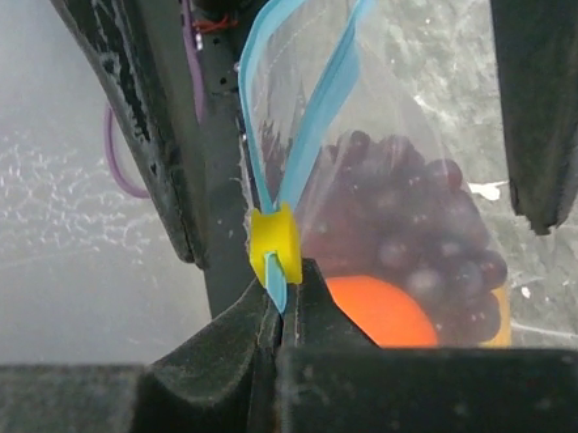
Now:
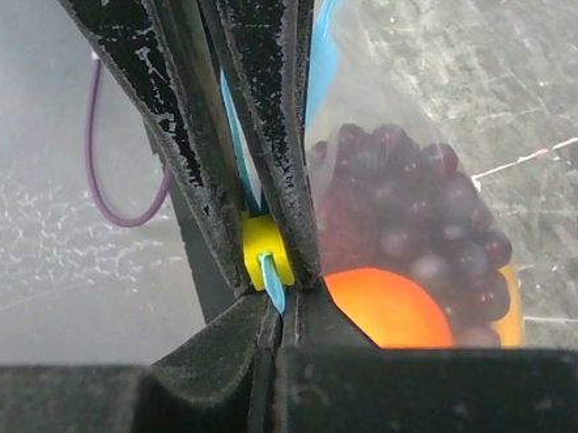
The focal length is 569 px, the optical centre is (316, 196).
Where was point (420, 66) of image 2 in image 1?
[451, 69]
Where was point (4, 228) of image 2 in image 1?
[14, 187]
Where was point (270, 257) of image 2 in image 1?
moved
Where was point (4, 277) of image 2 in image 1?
[9, 236]
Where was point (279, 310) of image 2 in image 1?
on the gripper
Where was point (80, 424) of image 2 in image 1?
on the gripper
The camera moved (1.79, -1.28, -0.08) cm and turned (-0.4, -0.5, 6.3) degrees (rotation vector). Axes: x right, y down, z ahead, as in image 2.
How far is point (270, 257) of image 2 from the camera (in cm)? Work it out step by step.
Match in image 1: it moved, so can't triangulate
Depth: about 10.8 cm
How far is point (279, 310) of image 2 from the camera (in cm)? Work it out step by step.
Match in image 1: it moves with the camera, so can't triangulate
Depth: about 10.2 cm
